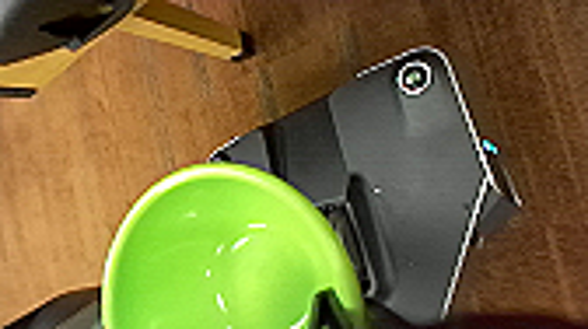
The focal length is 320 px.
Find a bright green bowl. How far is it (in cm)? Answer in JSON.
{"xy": [222, 257], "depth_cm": 16.8}
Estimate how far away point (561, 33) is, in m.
0.648
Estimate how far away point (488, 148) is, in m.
0.505
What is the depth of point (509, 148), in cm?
71.0
